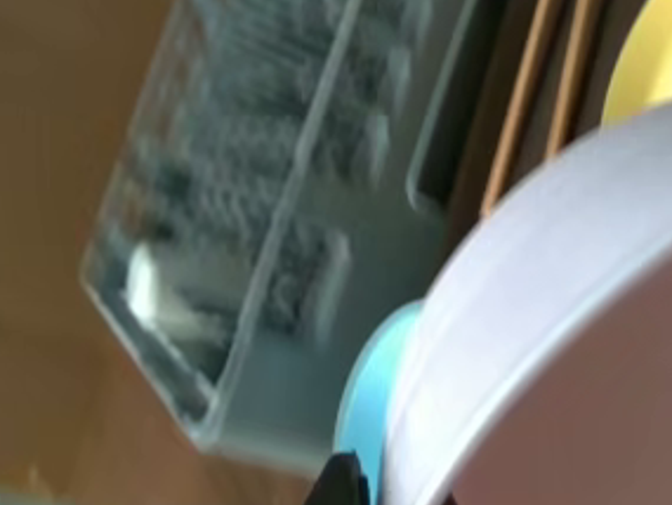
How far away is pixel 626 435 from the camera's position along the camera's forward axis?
12.4 cm

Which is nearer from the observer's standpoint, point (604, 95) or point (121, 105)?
point (604, 95)

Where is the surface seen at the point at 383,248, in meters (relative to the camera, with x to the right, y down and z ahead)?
(0.027, -0.002, 0.433)

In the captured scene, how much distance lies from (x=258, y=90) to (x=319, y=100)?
0.341 meters

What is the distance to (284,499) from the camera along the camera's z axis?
53.0cm

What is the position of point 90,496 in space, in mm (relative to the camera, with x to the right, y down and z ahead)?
(-302, 301, 965)

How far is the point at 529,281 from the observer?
0.084m

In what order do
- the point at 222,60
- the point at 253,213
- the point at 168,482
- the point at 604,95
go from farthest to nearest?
1. the point at 222,60
2. the point at 168,482
3. the point at 253,213
4. the point at 604,95

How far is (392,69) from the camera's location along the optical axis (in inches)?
16.83

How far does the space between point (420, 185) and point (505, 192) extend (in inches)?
2.04

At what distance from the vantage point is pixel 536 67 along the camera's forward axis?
1.335 feet

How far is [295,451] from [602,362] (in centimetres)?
33.6

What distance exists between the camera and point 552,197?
0.098m

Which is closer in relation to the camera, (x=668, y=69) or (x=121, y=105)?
(x=668, y=69)

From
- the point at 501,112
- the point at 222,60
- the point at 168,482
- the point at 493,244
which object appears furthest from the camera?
the point at 222,60

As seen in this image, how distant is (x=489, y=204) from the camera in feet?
1.335

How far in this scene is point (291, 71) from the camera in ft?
2.223

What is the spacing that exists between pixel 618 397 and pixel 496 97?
0.326 metres

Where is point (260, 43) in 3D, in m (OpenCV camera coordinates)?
(-0.075, -0.210, 0.767)

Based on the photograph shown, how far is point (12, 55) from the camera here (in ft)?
3.120

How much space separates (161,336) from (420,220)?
0.981ft

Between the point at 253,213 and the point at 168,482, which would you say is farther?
the point at 168,482

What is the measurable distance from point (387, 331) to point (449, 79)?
15.1cm
